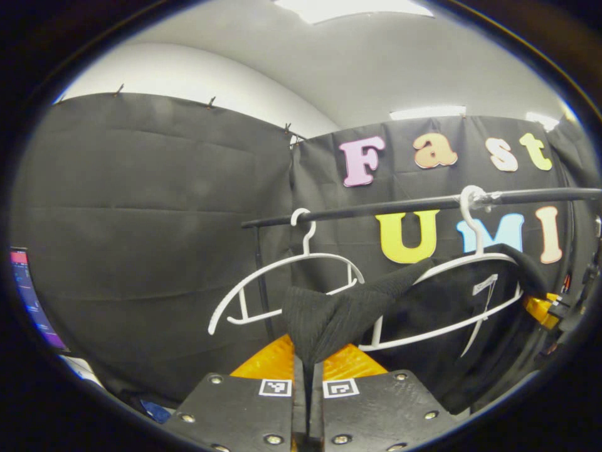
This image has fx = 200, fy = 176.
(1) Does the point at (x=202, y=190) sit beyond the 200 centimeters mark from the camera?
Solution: no
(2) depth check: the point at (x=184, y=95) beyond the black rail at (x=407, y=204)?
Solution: yes
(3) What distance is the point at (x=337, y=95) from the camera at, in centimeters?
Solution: 224.5 centimeters
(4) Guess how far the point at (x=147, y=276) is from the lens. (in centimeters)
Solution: 58.9 centimeters
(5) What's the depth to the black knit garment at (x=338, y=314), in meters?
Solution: 0.117 meters
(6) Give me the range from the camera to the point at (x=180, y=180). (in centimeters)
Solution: 75.7 centimeters
